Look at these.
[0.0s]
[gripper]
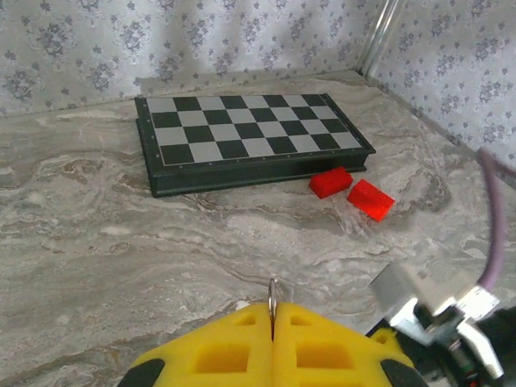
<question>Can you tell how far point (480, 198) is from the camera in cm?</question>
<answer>~59.8cm</answer>
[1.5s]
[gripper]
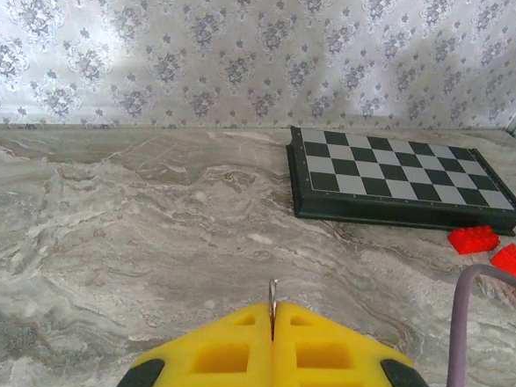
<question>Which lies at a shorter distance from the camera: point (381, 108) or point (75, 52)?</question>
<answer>point (75, 52)</answer>
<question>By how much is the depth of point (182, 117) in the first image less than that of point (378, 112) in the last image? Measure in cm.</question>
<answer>19.6cm</answer>
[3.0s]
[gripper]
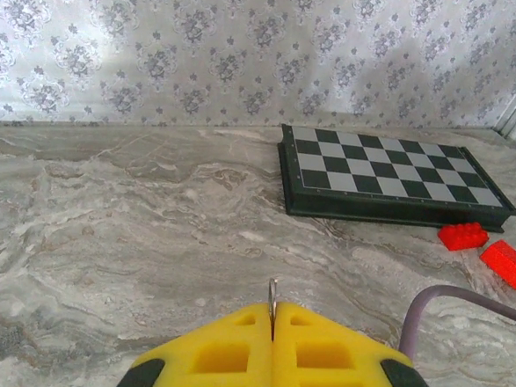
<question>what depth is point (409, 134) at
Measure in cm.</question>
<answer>~74.9cm</answer>
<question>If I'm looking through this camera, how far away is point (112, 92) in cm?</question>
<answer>~57.9cm</answer>
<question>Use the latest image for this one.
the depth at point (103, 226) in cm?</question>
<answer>~42.9cm</answer>
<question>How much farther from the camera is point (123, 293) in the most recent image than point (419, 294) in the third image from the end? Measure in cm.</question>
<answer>16.7cm</answer>
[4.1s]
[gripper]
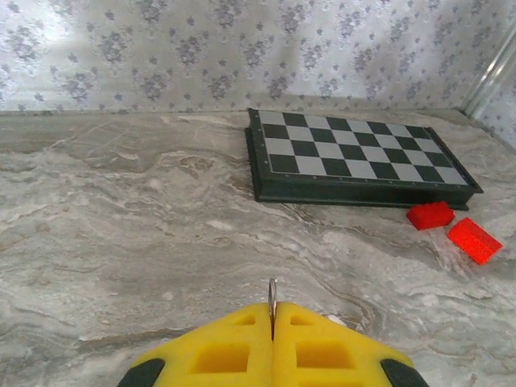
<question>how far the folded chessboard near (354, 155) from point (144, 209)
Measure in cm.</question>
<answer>~32.0cm</answer>
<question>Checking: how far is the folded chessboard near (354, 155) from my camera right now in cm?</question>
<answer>~53.4cm</answer>
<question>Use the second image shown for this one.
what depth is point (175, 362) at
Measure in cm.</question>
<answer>~6.3cm</answer>
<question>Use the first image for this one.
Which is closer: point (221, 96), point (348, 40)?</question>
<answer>point (221, 96)</answer>
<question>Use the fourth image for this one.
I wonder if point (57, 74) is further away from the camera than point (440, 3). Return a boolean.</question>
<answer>false</answer>
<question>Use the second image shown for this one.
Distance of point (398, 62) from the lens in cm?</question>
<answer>~65.8cm</answer>
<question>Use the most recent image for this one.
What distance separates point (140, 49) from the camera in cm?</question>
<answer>~54.5cm</answer>
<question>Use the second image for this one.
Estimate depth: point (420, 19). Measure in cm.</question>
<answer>~61.0cm</answer>
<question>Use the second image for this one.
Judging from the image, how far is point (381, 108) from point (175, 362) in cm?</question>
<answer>~74.6cm</answer>
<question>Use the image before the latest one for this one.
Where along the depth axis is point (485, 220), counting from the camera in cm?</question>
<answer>~51.7cm</answer>
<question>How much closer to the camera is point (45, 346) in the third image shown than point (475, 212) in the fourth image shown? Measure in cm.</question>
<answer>23.3cm</answer>
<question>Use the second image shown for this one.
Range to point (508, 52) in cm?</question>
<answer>~70.0cm</answer>
